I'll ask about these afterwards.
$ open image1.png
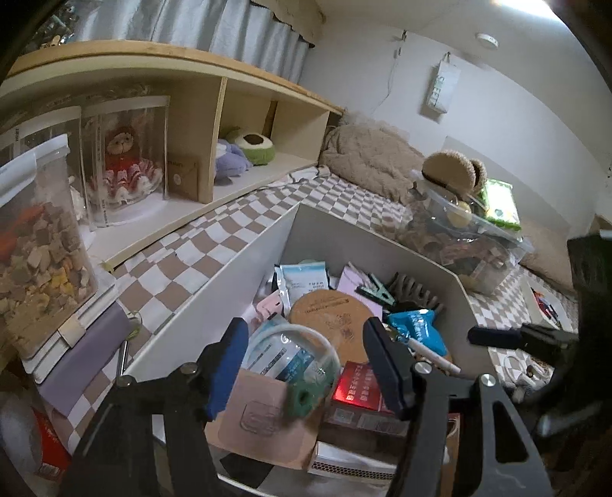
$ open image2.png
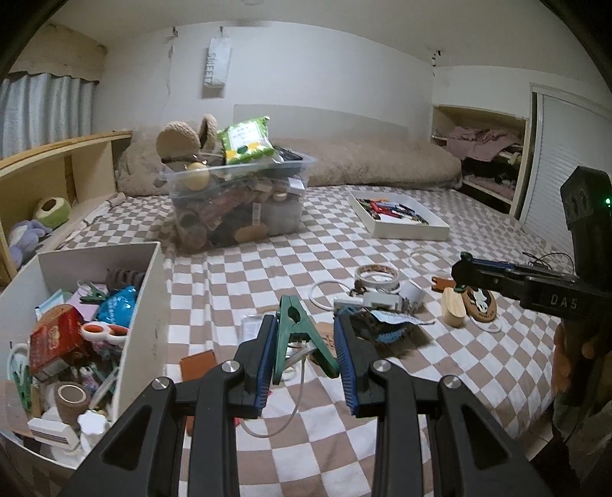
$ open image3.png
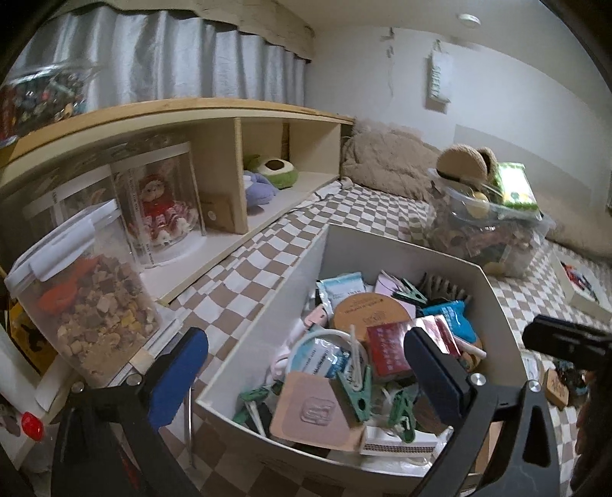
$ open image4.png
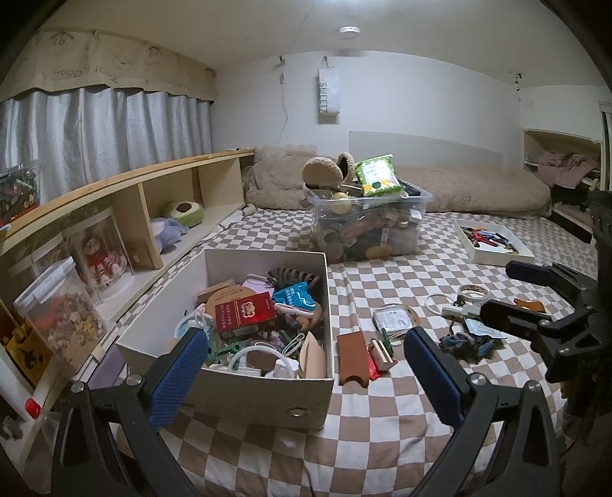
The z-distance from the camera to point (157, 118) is 30.9 inches.
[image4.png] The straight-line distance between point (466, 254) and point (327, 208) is 20.1 inches.
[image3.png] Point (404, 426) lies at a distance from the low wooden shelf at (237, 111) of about 19.8 inches.
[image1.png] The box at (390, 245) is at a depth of 12.3 inches.
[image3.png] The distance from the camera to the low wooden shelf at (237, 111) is 14.0 inches.
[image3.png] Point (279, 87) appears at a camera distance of 35.0 inches.
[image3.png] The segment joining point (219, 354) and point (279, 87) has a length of 44.6 inches.
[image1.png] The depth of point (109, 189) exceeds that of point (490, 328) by 5.0 inches.
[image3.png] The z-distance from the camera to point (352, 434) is 5.9 inches.
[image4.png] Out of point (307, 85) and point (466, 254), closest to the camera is point (466, 254).
